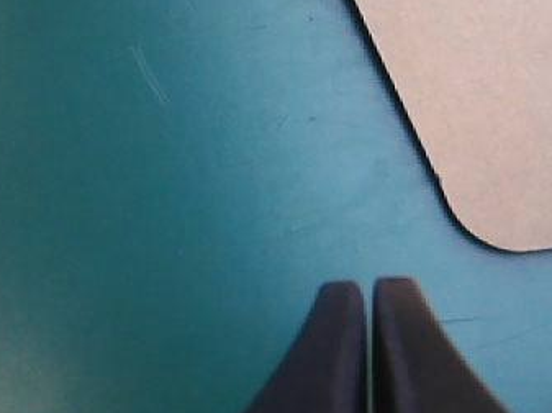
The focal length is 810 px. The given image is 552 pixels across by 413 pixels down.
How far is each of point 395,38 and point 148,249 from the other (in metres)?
0.09

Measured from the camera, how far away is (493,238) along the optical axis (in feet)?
0.67

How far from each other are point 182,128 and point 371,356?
0.12m

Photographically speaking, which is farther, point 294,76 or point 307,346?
point 294,76

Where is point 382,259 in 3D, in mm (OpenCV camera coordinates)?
(27, 14, 207)

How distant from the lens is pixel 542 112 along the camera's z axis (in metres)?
0.21

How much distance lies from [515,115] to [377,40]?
43 millimetres

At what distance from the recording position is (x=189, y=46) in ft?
0.72

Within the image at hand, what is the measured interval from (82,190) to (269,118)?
51 millimetres

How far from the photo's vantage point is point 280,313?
20.7 cm

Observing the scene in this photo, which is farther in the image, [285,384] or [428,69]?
[428,69]

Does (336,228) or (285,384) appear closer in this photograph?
(285,384)

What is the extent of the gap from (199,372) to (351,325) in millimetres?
111

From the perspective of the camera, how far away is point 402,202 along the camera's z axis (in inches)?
8.24

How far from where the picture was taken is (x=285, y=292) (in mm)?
208

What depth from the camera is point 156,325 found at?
0.684 feet

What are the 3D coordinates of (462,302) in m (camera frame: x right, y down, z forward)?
(0.047, 0.024, 0.204)

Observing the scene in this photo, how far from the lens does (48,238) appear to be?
214mm

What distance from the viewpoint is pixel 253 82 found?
218 millimetres

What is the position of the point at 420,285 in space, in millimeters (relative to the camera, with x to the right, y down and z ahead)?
(37, 20, 205)

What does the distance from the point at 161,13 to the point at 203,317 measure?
0.271 ft
